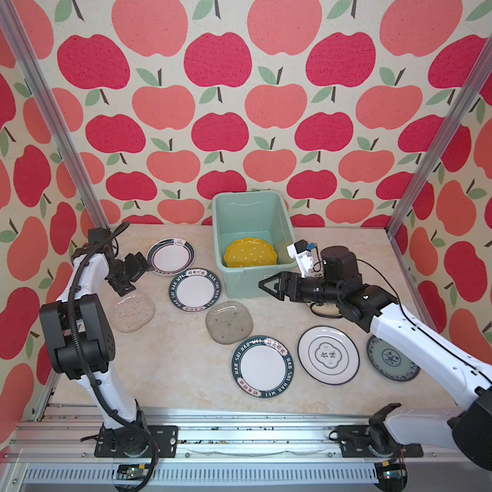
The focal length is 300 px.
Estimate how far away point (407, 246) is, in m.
1.169
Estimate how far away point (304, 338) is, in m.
0.917
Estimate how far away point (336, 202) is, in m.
1.181
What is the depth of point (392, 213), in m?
1.215
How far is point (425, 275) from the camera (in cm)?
105.2
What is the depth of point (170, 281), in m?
1.051
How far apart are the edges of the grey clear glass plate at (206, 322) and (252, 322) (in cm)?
14.9
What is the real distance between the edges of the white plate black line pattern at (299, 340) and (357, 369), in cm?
17.8
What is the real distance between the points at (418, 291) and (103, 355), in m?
1.078
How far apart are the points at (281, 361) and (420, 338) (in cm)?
45.6
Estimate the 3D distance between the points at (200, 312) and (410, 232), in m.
0.848
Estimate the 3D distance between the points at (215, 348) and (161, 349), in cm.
16.8
